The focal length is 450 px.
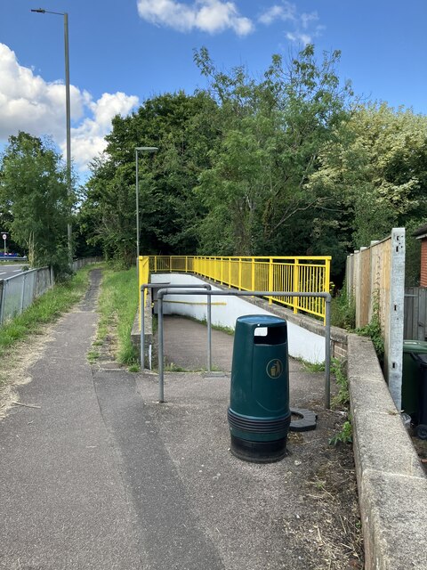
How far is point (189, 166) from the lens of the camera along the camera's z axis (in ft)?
98.2

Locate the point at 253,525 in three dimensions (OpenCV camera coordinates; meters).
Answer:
(0.23, 1.38, 2.61)

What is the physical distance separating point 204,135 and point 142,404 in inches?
986

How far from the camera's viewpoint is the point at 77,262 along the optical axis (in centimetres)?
4512

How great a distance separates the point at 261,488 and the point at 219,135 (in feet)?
83.2

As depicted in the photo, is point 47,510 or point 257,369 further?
point 257,369

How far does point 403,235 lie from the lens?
4344mm

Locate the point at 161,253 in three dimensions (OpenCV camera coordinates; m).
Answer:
(-4.12, -2.50, 35.88)

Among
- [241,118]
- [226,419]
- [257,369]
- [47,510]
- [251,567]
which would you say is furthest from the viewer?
[241,118]

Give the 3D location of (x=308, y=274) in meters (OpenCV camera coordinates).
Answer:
(1.68, -0.18, 8.04)

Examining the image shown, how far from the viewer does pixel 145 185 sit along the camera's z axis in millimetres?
31969

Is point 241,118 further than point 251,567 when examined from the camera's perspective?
Yes

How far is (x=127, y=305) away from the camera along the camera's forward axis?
12.9 meters

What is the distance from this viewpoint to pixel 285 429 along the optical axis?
338 centimetres

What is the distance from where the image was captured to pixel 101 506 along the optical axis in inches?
110

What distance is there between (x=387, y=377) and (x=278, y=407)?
2.02 meters

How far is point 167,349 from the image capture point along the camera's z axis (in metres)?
11.4

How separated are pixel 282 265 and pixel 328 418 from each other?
5.46 metres

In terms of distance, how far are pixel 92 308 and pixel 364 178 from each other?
59.7 feet

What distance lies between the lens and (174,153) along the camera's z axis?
102 ft

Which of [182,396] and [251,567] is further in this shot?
[182,396]

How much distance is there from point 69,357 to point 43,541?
476 cm

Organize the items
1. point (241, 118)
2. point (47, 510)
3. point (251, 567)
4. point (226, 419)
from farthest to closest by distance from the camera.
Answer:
1. point (241, 118)
2. point (226, 419)
3. point (47, 510)
4. point (251, 567)
